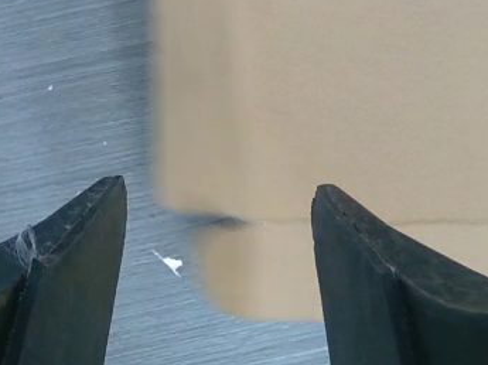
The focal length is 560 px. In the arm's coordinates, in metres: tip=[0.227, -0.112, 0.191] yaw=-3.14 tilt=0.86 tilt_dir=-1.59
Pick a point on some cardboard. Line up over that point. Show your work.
Cardboard: pixel (449, 61)
Where the gripper would land: (206, 142)
Error right in the image ≈ 0.141 m
Error up in the image ≈ 0.050 m
Image right, in the arm's axes = (cos(yaw), sin(yaw)) = (cos(-3.14), sin(-3.14)) = (-1.000, -0.002)
Image up, in the arm's axes = (-sin(yaw), cos(yaw)) = (0.002, -1.000)
Move = error right * image right + error up * image up = 0.141 * (-1.000, -0.002) + 0.050 * (0.002, -1.000) = (-0.141, -0.050) m
Target = tip + move = (0.227, -0.112) + (-0.141, -0.050) = (0.086, -0.162) m
Length of the move = sqrt((-0.141)^2 + (-0.050)^2) = 0.150 m
Already lined up (within 0.02 m)? 0.150 >= 0.02, so no
